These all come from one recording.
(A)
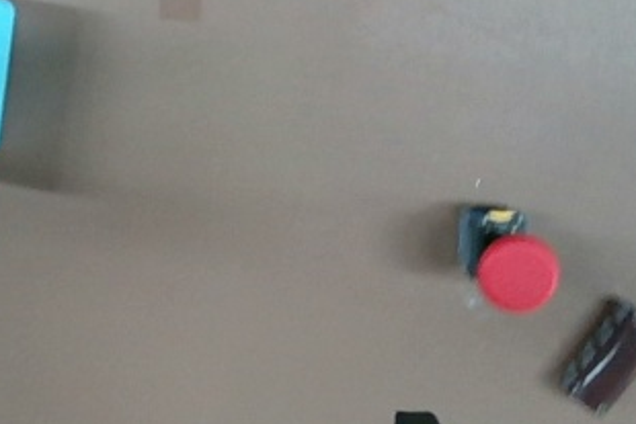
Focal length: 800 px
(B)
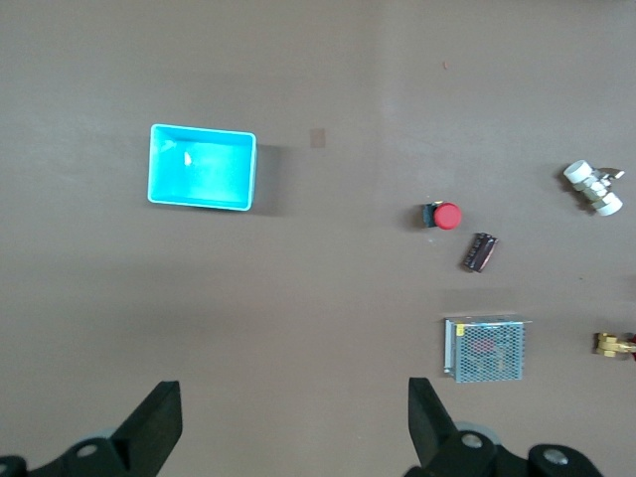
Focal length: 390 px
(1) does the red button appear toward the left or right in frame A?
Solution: Right
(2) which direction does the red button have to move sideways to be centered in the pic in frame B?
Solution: Left
